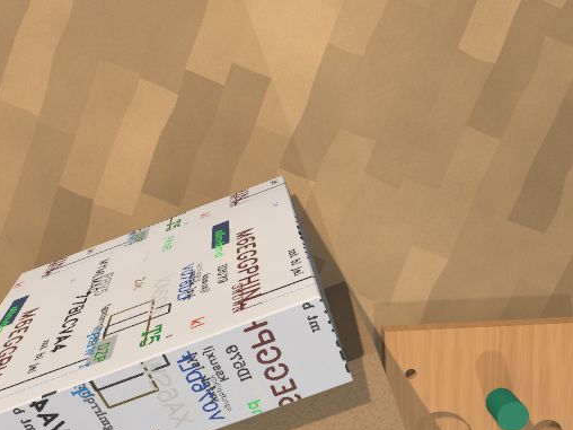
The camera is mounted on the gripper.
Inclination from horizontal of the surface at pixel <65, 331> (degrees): 75
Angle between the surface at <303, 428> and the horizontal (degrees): 0
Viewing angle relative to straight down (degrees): 7
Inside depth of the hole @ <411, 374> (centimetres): 0.6
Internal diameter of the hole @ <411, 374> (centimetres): 0.5
